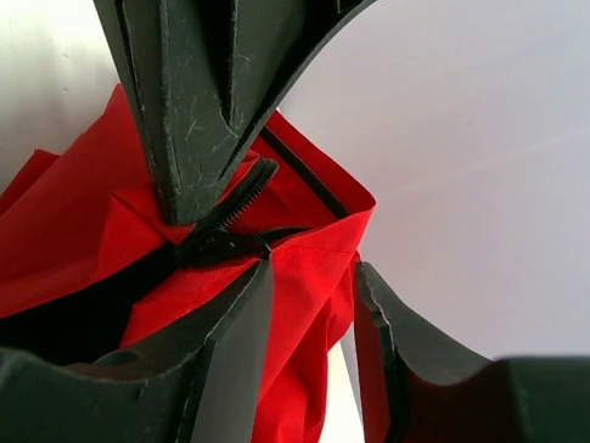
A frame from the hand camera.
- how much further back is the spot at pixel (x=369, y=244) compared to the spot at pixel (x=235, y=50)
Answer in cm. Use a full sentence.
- The depth of the spot at pixel (x=369, y=244) minus the depth of the spot at pixel (x=235, y=50) comes out to 72.1cm.
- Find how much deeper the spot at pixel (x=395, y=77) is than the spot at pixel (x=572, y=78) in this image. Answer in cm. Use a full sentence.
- The distance from the camera to the spot at pixel (x=395, y=77) exceeds that to the spot at pixel (x=572, y=78) by 11.9cm.
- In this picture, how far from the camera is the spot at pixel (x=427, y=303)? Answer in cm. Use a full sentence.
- Seen from the camera, the spot at pixel (x=427, y=303) lies at a depth of 80.9cm.
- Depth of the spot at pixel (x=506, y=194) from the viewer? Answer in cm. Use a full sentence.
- The spot at pixel (x=506, y=194) lies at roughly 77.8cm from the camera.
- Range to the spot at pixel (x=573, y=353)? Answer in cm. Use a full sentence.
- Along the camera's viewing axis, the spot at pixel (x=573, y=353) is 71.3cm out.
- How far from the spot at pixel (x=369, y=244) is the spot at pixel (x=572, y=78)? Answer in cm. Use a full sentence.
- The real-world distance between the spot at pixel (x=572, y=78) and the spot at pixel (x=369, y=244) is approximately 44.3cm.
